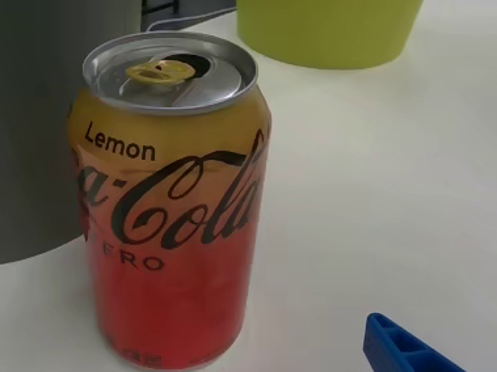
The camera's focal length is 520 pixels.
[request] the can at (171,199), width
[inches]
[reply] Roughly 2.4 inches
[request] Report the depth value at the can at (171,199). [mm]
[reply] Roughly 148 millimeters
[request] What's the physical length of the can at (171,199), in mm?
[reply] Roughly 130 millimeters
